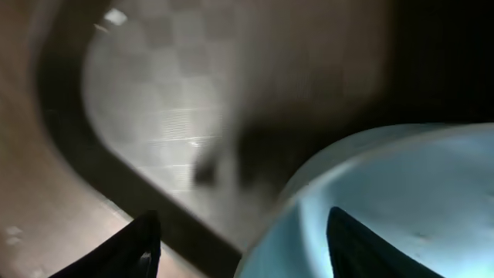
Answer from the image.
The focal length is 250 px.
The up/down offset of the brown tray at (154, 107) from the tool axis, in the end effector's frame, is 37 millimeters up.
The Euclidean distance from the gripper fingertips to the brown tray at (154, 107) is 65 millimeters.
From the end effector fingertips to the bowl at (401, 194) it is 67 millimeters.
